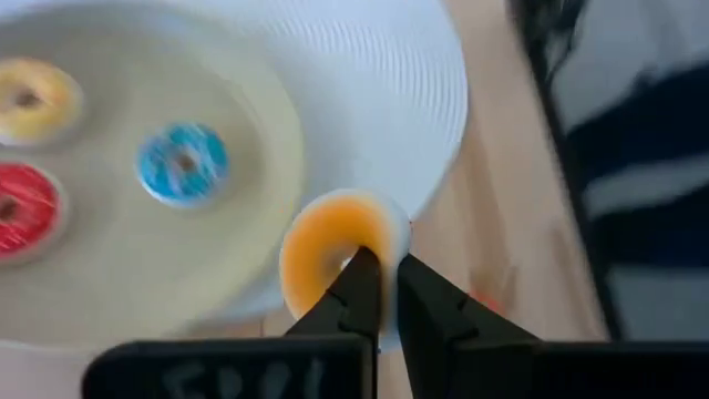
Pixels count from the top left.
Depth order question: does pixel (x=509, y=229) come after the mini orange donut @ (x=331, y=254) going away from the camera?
yes
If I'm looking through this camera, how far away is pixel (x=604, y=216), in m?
The camera is 0.28 m from pixel (x=604, y=216).
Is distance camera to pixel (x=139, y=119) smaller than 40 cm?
yes
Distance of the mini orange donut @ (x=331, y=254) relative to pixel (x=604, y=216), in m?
About 0.27 m apart.
